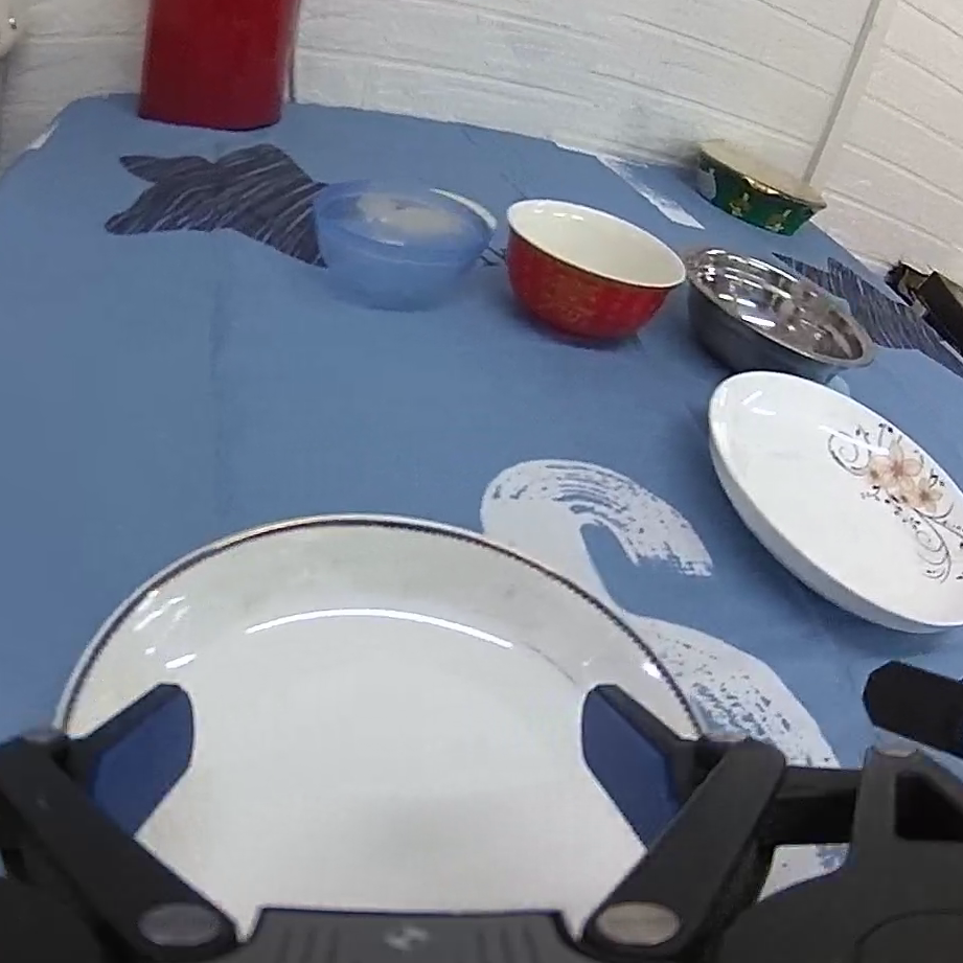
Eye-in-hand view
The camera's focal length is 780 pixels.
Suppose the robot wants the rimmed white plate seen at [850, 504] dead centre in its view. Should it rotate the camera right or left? right
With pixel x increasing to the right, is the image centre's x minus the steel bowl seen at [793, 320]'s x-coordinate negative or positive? negative
